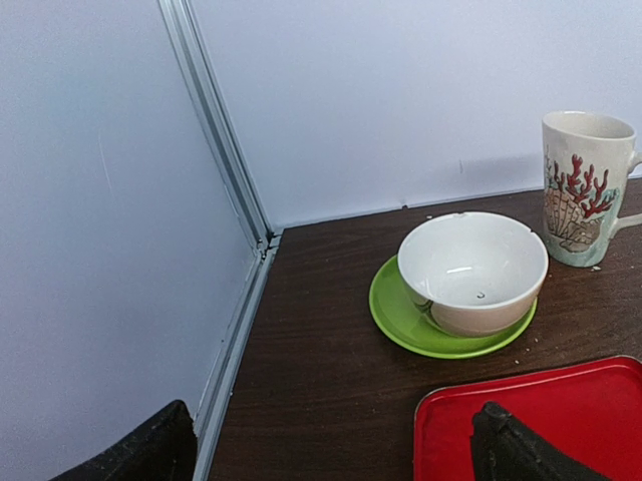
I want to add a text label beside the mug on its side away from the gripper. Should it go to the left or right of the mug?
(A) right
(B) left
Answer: (A)
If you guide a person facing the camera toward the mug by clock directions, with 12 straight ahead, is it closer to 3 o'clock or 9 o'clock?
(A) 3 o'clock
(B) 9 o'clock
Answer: (B)
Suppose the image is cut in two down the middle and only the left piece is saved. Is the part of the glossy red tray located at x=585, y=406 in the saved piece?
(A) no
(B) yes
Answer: (A)
